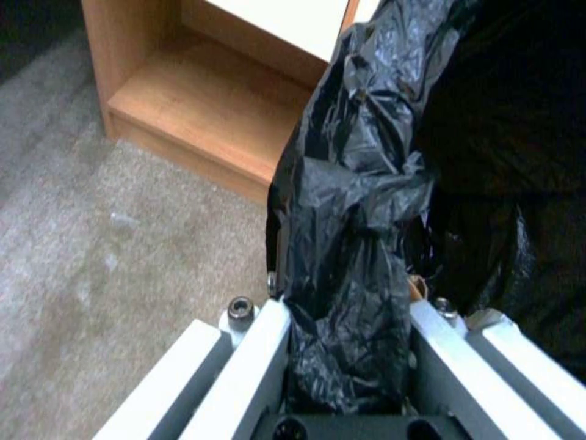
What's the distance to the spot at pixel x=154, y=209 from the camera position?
56.5 cm.
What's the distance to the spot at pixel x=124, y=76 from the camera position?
58.9 cm.
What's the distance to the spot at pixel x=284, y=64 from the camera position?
77.1 cm.
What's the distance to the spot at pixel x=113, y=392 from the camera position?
41.2 cm.
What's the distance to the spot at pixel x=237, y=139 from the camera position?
61.3 cm.
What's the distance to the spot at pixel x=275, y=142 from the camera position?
64.0 cm.
